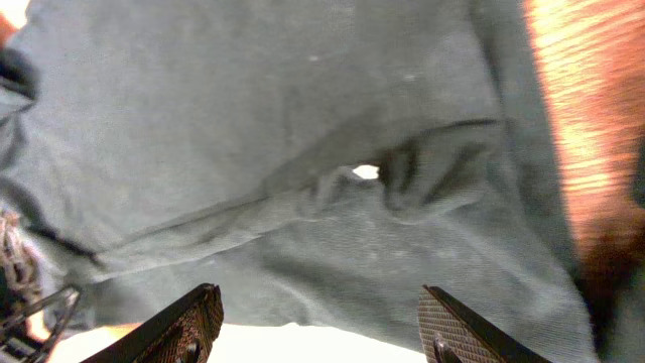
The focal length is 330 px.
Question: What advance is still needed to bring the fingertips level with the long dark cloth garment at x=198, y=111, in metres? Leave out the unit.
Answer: 0.120

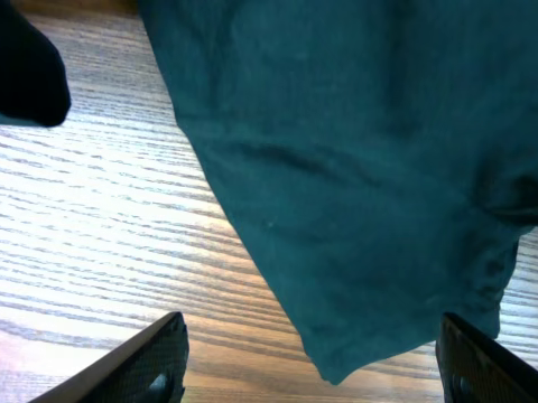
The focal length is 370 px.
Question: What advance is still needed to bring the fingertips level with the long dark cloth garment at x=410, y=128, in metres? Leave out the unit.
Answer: 0.096

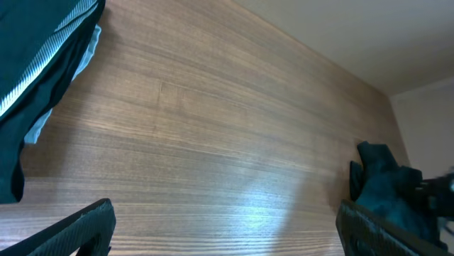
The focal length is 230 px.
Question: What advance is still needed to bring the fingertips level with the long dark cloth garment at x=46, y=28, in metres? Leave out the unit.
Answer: 0.169

